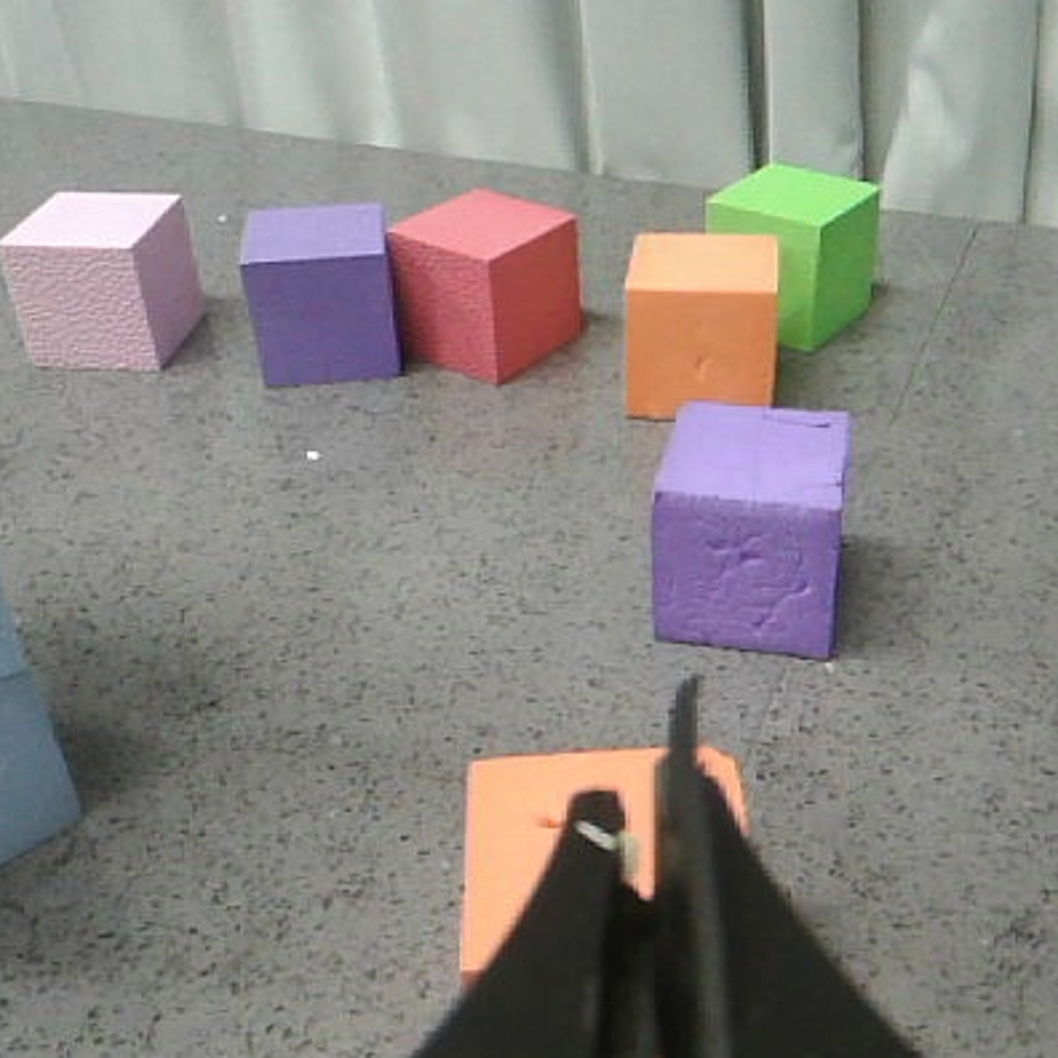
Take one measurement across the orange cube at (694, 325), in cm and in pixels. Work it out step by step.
True size ≈ 6.0 cm
Edges: (626, 325), (776, 325)
Size in the image = 776 - 626 = 150 px
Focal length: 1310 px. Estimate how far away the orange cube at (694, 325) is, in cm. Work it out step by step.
Depth = focal length · true size / size in the image = 1310 · 6.0 / 150 = 52.4 cm
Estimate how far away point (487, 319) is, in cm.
56.8
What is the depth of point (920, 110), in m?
0.723
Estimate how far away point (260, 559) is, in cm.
48.0
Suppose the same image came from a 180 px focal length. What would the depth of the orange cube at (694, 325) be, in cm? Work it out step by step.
Depth = focal length · true size / size in the image = 180 · 6.0 / 150 = 7.2 cm
